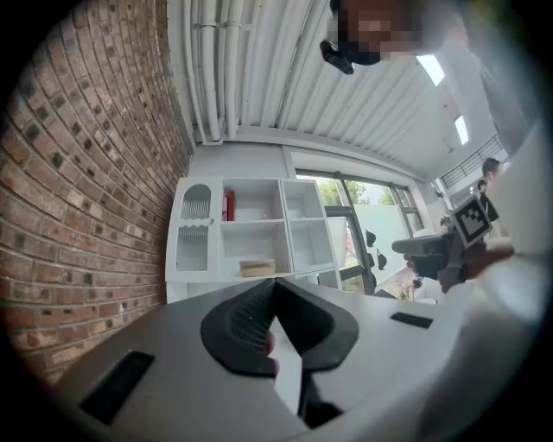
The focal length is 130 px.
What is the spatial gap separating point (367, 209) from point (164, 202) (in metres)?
2.63

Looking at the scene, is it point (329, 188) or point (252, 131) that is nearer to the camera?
point (252, 131)

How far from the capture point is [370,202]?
6.740 feet

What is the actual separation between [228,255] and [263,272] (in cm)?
32.0

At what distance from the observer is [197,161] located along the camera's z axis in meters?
1.20

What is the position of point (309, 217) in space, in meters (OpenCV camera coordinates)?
(0.282, 0.005, 1.059)

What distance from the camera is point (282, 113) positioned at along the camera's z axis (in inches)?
50.96

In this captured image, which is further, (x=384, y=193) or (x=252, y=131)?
(x=384, y=193)

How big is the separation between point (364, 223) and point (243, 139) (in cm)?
207.8

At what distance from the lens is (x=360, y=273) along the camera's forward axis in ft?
4.60

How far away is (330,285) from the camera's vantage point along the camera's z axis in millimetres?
749

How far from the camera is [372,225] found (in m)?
1.84

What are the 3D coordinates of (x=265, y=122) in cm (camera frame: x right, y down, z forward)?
(-12.4, -116.5, 139.7)

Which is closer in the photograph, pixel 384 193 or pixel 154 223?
pixel 154 223

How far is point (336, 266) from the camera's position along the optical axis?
29.16 inches

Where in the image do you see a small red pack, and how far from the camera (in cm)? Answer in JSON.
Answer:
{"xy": [232, 206], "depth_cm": 83.9}

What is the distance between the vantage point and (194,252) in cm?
61.0

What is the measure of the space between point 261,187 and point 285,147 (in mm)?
915
